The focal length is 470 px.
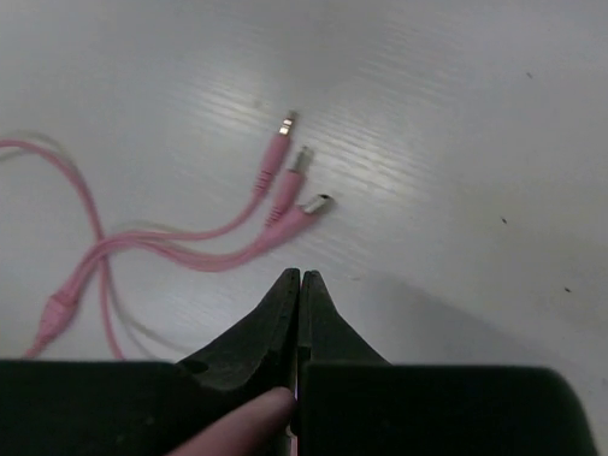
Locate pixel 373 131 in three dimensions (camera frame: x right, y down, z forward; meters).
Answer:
(0.035, -0.049, 0.238)

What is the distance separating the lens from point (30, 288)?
11.88 inches

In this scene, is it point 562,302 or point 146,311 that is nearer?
point 562,302

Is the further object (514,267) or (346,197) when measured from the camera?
(346,197)

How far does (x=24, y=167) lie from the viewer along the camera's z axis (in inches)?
11.87

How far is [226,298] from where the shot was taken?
263 mm

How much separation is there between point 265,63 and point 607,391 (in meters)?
0.232

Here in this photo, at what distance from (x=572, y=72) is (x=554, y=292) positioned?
10.2 centimetres

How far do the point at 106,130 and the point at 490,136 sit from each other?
8.52 inches

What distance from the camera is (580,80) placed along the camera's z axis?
0.689ft

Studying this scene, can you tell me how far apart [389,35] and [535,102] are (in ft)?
0.256

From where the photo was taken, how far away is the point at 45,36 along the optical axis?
29.5 cm

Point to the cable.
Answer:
[219,446]

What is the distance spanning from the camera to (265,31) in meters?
0.254

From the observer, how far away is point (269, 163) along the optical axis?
25.1 centimetres

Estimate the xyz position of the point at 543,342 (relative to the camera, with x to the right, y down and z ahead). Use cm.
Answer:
(11.2, 5.4, 21.7)

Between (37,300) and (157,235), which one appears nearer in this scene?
(157,235)

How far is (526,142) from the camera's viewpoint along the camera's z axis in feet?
0.713
